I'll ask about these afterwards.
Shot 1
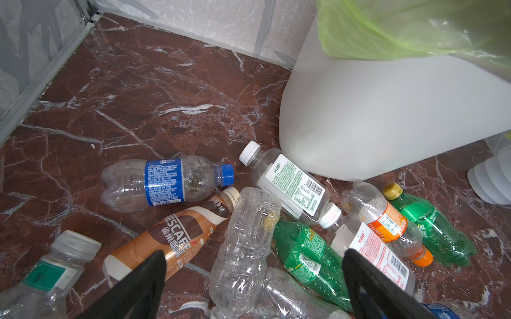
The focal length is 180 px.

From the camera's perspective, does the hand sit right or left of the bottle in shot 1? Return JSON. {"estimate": "right"}
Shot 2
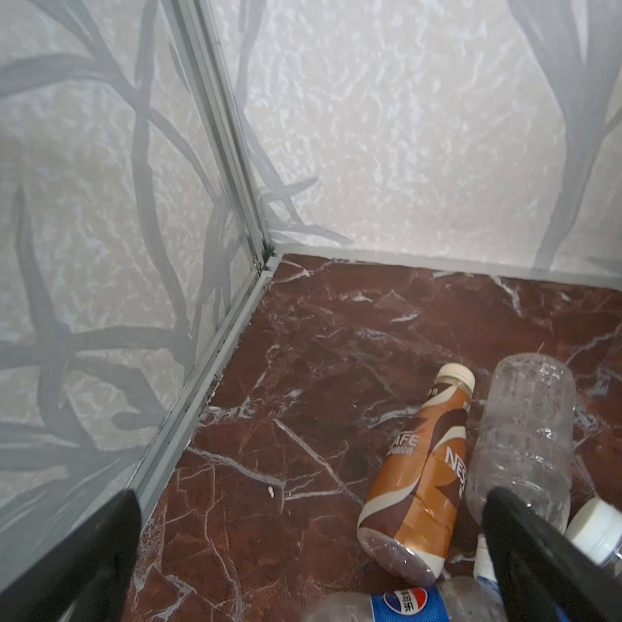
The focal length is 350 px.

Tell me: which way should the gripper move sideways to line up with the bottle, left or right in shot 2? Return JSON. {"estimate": "right"}
